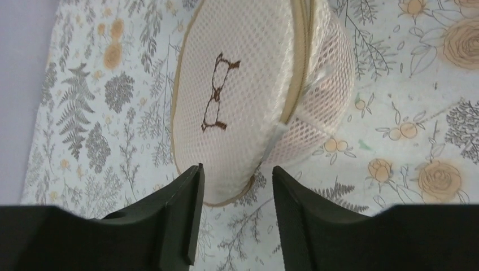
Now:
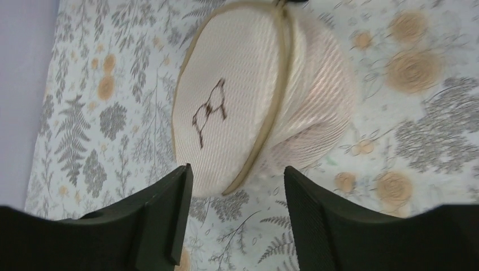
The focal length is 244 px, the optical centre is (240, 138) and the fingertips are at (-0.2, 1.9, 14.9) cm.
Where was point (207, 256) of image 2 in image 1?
[216, 242]
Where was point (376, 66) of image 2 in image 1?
[428, 37]
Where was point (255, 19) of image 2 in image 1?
out of view
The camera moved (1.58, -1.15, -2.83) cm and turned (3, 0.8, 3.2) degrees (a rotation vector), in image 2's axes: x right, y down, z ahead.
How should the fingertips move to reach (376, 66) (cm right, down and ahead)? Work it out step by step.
Match in image 1: (428, 37)
Lens distortion: small
Corrected for the turn = (428, 37) rotated by (-3, -0.8, -3.2) degrees = (413, 43)
Disparity in x = 413 − 376 = 37 px
Pixels from centre = 413 − 240 = 173 px
Depth = (focal length × move right − pixels from centre × move ahead) ÷ disparity = (244 × 1.58 − 173 × (-2.83)) ÷ 37 = (385.52 − (-489.59)) ÷ 37 = 875.11 ÷ 37 = 23.7 cm
Right of the camera ≈ 13.4 cm
Down from the camera ≈ -7.0 cm
From the fingertips = (right, down, depth) − fingertips = (13.4, -7.0, 23.7) − (-0.2, 1.9, 14.9) = (13.6, -8.9, 8.8) cm
Between the fingers? no
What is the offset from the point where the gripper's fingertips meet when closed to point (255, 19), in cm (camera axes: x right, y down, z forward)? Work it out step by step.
Match in image 1: out of view, so can't triangulate
Estimated depth ≈ 15.6 cm
Right of the camera = (x − centre x) × depth ÷ focal length = (255 − 240) × 15.6 ÷ 244 = 1.0 cm
Down from the camera = (y − centre y) × depth ÷ focal length = (19 − 138) × 15.6 ÷ 244 = -7.6 cm
From the fingertips = (right, down, depth) − fingertips = (1.0, -7.6, 15.6) − (-0.2, 1.9, 14.9) = (1.2, -9.5, 0.7) cm
Between the fingers? no
